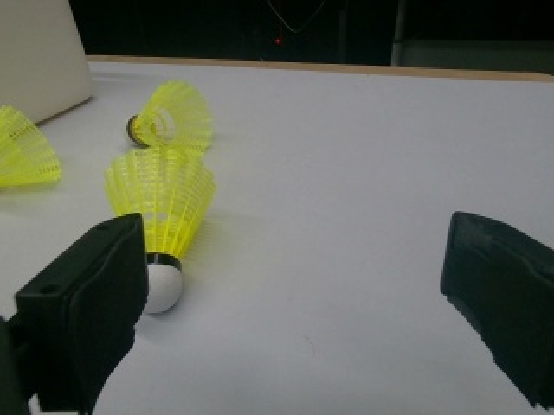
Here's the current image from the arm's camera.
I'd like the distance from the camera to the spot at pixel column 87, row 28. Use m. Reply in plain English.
From the viewpoint of this photo, the spot at pixel column 87, row 28 is 1.949 meters away.
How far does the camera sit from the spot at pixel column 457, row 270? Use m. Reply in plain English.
From the look of it, the spot at pixel column 457, row 270 is 0.092 meters from the camera.
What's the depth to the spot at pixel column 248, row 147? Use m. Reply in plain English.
Seen from the camera, the spot at pixel column 248, row 147 lies at a depth of 0.323 meters.
